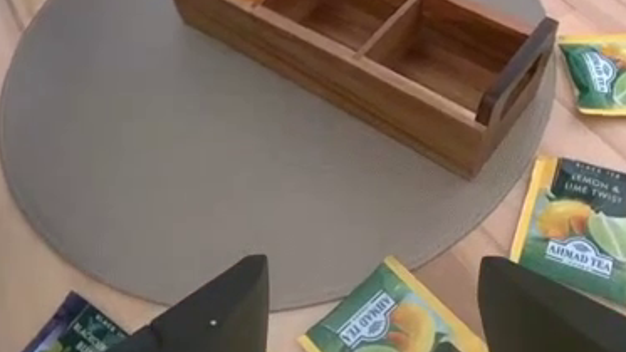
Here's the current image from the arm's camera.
To point right at the green-yellow packet, I need to shift 22 mm to the right and 112 mm down.
The forward distance from the fingertips along the approach axis to the green-yellow packet is 124 mm.
